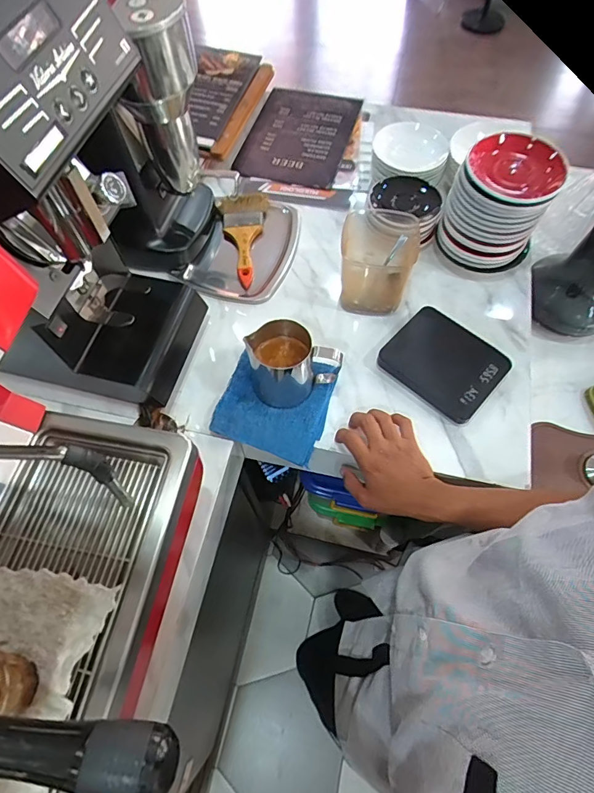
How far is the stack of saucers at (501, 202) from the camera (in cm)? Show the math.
Edges: (532, 135), (461, 267)
Actual span ≈ 22.7 cm
Span in the image = √((532 - 461)² + (267 - 135)²) = 150 px
Focal length ≈ 440 px
Distance from the camera = focal length · actual span / span in the image = 440 · 22.7 / 150 = 66.6 cm
